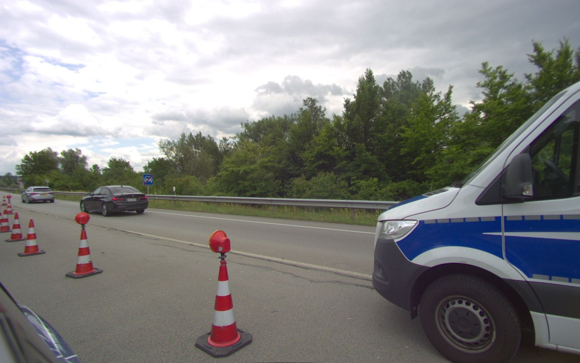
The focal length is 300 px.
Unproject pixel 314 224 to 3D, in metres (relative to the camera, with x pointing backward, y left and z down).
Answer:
(-10.69, -1.03, 1.53)

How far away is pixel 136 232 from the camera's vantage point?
9655 mm

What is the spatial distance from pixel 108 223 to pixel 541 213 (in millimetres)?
13303

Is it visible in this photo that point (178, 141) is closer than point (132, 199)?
No

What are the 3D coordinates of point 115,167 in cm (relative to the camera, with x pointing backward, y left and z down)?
(-5940, 3347, -244)

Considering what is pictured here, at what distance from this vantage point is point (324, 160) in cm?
1876

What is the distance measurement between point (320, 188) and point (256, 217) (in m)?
4.32

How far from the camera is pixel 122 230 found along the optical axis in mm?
10175

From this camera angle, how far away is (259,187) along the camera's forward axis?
19507 mm

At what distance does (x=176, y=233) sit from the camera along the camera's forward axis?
9.38m

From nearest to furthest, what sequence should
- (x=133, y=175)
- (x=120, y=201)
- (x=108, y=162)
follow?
(x=120, y=201), (x=133, y=175), (x=108, y=162)

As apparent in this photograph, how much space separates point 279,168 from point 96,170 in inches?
2705

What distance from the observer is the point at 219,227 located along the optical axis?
33.8 ft

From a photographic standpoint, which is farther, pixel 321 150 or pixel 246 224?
pixel 321 150

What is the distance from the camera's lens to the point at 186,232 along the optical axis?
942 cm

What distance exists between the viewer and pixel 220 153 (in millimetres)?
75771

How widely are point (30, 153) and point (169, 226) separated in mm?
85065

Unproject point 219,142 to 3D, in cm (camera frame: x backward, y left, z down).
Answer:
(-7858, 1719, -958)

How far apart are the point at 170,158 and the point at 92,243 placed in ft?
152

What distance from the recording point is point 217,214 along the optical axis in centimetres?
1462

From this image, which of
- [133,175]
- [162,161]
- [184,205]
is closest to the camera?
[184,205]

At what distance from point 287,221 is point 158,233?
466cm

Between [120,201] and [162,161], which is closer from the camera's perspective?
[120,201]
